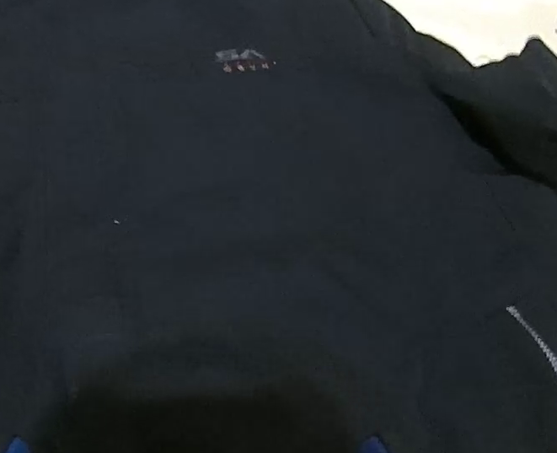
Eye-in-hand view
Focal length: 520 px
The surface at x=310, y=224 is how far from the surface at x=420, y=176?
About 7.8 cm
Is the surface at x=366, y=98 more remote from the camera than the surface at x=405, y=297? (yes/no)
Yes
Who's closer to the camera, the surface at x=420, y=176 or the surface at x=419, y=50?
The surface at x=420, y=176
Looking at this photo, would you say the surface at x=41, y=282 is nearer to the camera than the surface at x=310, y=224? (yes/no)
Yes
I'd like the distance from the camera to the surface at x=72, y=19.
About 31.3 cm
